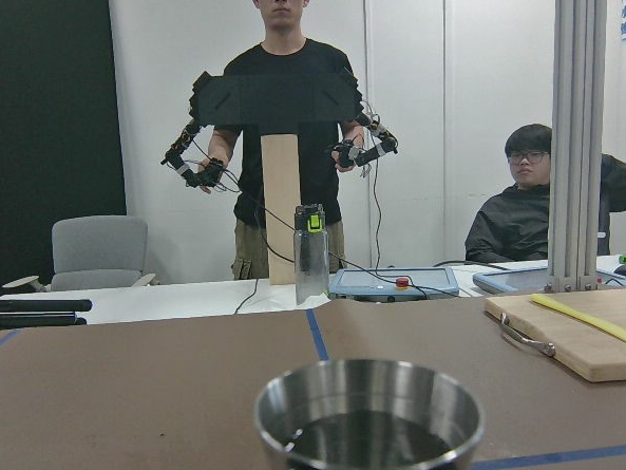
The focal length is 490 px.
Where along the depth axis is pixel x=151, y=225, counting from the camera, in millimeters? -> It's about 2568 millimeters away.
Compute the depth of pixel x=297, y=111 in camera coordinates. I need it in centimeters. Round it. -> It's 127 centimeters away.
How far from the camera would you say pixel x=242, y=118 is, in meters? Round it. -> It's roughly 1.27 meters from the lens.
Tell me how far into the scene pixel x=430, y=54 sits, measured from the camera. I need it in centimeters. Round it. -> Its depth is about 260 centimeters.
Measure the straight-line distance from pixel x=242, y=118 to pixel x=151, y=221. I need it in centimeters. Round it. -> About 147 centimeters, straight-line.
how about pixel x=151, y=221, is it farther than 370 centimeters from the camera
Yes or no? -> no
